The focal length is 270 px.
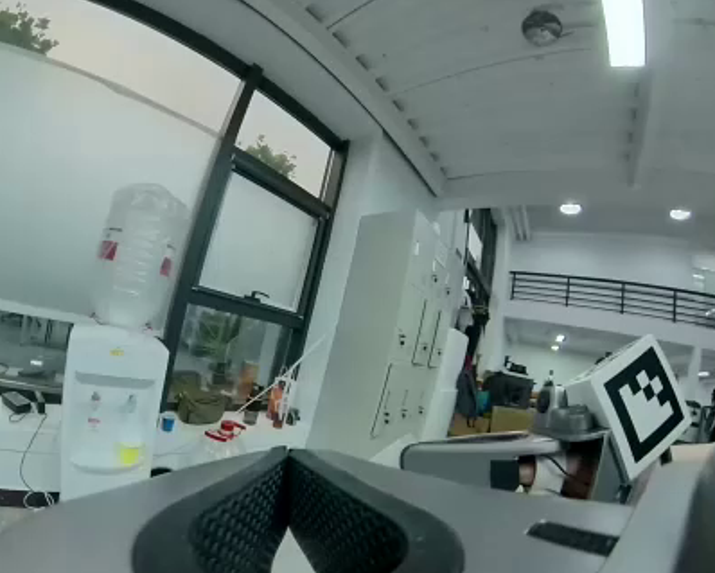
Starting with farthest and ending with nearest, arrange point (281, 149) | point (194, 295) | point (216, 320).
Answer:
1. point (281, 149)
2. point (216, 320)
3. point (194, 295)

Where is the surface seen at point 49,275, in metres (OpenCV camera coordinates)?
(-1.336, -0.104, 0.720)

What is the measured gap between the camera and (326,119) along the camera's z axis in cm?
208.6

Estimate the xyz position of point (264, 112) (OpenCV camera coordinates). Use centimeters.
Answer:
(-58.6, -126.5, 171.6)

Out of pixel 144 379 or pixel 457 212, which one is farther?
pixel 457 212

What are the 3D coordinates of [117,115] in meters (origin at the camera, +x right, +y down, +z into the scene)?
(-1.131, -0.941, 0.934)

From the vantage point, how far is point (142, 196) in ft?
2.10

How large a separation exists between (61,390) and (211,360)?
0.86 meters

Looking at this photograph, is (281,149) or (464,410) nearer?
(281,149)

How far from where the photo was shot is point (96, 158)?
0.87 meters

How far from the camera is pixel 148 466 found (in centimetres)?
59.9

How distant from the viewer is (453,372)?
2.41 metres

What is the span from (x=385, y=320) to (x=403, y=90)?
1827 mm

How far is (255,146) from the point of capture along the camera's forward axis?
166.4 cm

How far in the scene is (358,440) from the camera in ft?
4.70

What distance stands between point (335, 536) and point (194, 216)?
156.0cm

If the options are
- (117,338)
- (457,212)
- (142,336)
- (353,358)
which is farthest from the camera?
(457,212)

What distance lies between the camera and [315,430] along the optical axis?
1.61 meters

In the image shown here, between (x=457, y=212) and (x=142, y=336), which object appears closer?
(x=142, y=336)

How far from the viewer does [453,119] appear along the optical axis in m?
2.23

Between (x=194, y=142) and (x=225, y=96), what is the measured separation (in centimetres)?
43.8

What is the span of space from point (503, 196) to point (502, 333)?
195.08 inches

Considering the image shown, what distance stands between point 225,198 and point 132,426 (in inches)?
51.90
